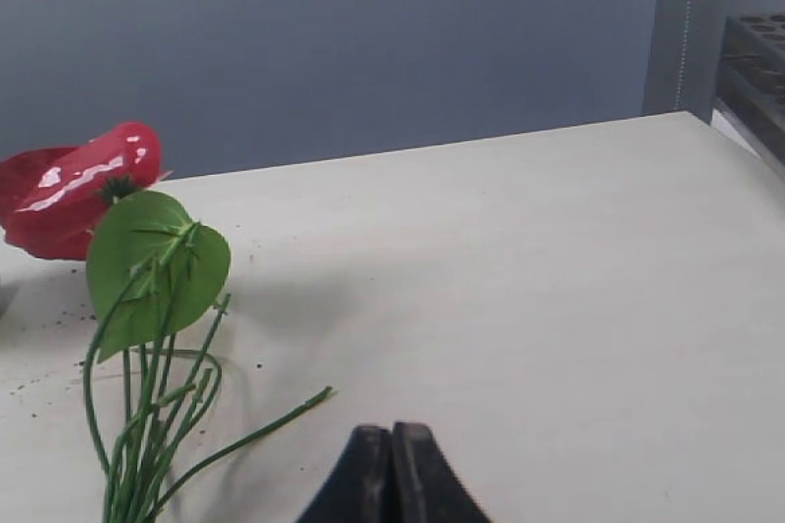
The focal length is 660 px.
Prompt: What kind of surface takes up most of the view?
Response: A pale, off-white tabletop

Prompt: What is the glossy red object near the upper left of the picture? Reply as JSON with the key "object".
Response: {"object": "flower"}

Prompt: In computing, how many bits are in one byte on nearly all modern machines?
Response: Eight bits

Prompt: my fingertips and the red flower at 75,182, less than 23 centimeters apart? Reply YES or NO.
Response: NO

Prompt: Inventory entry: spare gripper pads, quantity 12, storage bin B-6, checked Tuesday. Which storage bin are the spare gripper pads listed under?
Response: The spare gripper pads are listed under bin B-6.

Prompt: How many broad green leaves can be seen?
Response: There is one broad green leaf.

